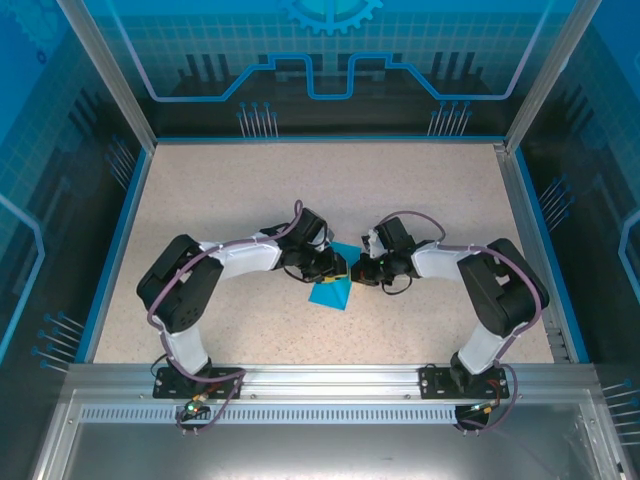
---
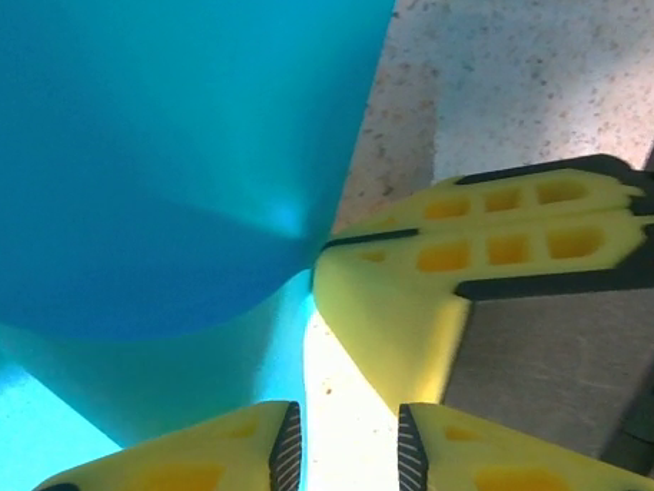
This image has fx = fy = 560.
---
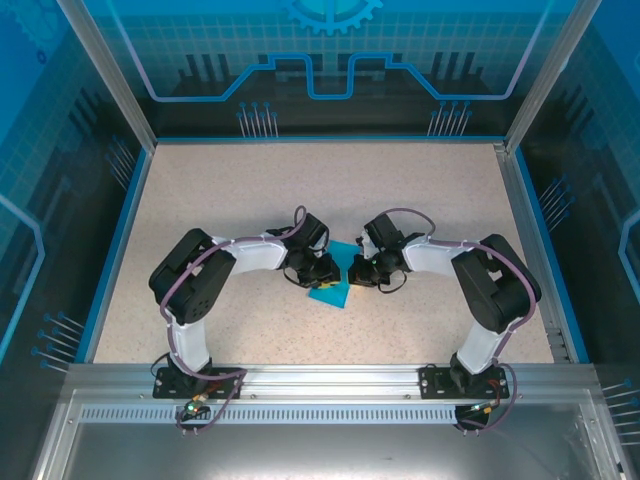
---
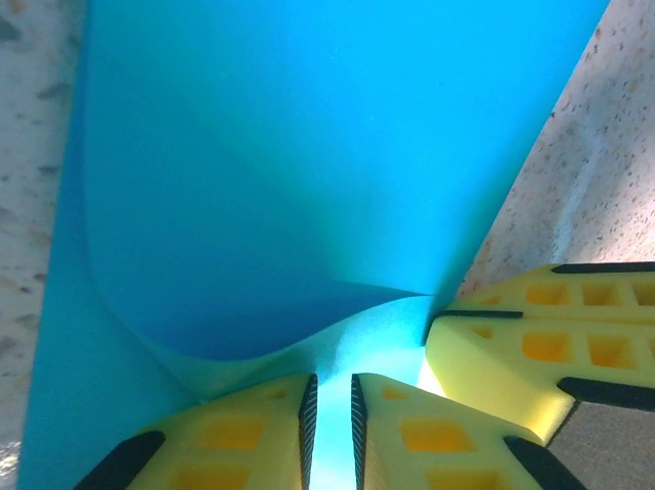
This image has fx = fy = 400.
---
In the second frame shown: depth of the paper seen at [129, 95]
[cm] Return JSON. {"value_cm": 9.0}
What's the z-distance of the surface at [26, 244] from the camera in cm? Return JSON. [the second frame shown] {"value_cm": 8.8}
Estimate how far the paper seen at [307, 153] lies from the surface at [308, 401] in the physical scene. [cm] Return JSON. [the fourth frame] {"value_cm": 4.8}
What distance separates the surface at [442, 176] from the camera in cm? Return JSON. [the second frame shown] {"value_cm": 15.3}
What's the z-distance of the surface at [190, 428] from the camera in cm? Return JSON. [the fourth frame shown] {"value_cm": 6.4}
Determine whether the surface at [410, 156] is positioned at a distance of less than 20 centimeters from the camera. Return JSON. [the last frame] {"value": true}
